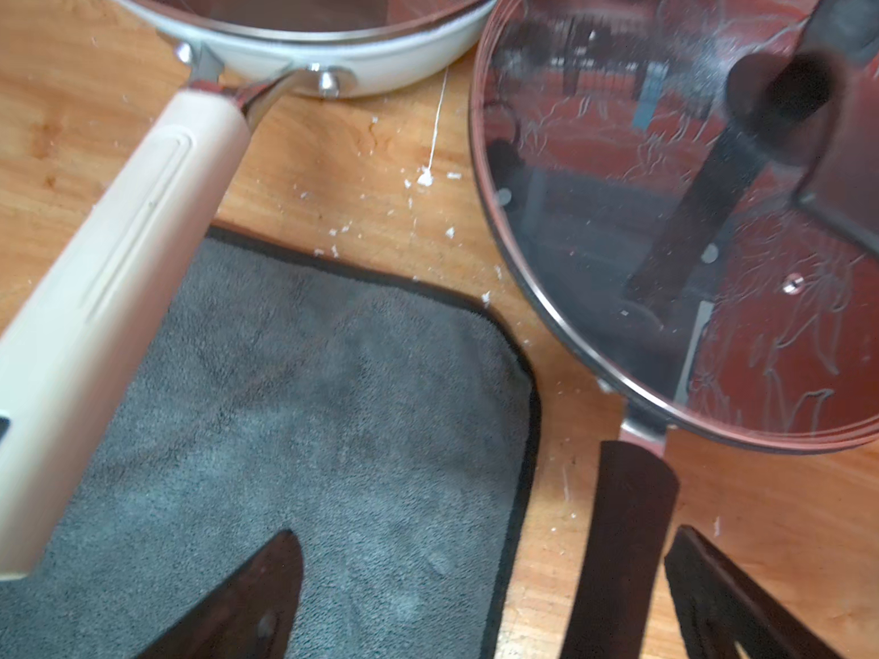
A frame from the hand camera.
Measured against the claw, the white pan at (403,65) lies left.
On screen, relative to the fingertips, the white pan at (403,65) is higher.
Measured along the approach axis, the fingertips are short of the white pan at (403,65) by 8 inches.
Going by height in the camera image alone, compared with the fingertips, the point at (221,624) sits lower.
